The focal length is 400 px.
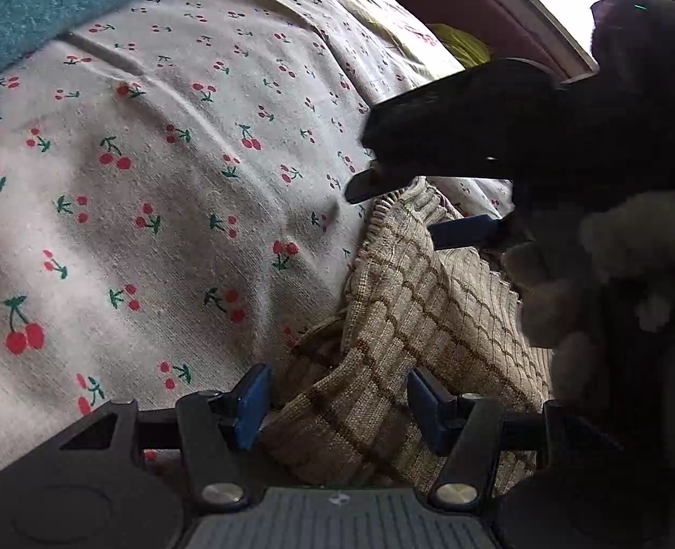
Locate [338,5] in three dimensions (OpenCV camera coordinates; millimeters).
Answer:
(1, -316, 392)

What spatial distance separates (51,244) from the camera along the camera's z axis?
0.108m

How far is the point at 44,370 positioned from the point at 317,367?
0.104 metres

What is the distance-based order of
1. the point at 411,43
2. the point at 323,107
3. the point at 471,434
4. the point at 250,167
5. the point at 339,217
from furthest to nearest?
the point at 411,43 > the point at 323,107 > the point at 339,217 > the point at 250,167 > the point at 471,434

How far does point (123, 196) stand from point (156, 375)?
6.9 cm

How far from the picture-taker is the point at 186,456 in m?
0.070

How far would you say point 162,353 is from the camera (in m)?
0.129

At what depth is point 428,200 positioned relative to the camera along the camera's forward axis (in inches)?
10.42

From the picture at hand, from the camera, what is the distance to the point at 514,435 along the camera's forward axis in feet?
0.288

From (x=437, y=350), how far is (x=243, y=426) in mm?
111

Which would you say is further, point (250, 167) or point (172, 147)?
point (250, 167)

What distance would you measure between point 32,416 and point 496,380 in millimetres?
197

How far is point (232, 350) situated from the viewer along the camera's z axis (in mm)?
148

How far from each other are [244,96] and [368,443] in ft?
0.612

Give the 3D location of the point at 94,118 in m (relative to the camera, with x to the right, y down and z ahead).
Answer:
(-0.104, -0.067, 0.139)

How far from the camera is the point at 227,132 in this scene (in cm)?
18.4

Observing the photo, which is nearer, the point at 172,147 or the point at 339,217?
the point at 172,147

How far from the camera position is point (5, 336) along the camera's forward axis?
0.080m

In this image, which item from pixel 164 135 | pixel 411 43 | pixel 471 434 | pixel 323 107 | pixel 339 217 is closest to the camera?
pixel 471 434

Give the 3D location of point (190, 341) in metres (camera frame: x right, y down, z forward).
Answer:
(-0.054, 0.025, 0.138)

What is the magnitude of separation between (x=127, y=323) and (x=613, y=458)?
5.67 inches

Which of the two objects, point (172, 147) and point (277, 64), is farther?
point (277, 64)

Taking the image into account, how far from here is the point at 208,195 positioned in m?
0.161
